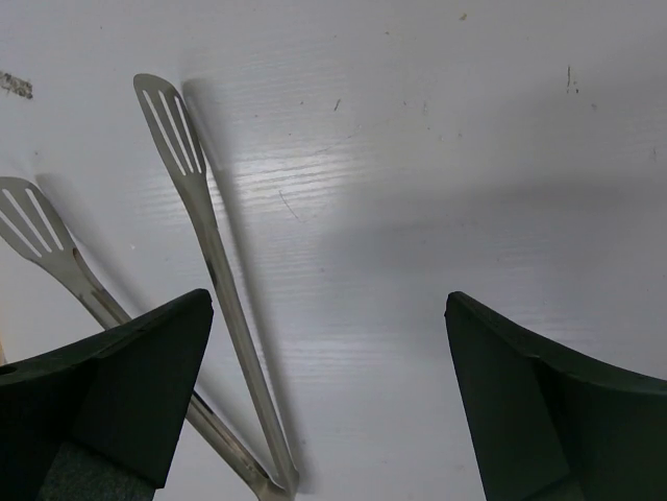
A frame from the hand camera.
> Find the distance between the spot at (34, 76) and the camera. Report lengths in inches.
About 9.7 in.
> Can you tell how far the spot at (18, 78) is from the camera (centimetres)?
About 24.8 cm.
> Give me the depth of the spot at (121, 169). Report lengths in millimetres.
About 248 mm.
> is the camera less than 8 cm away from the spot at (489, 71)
No.
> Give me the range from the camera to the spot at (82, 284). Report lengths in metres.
About 0.248 m.
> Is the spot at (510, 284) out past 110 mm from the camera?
Yes.
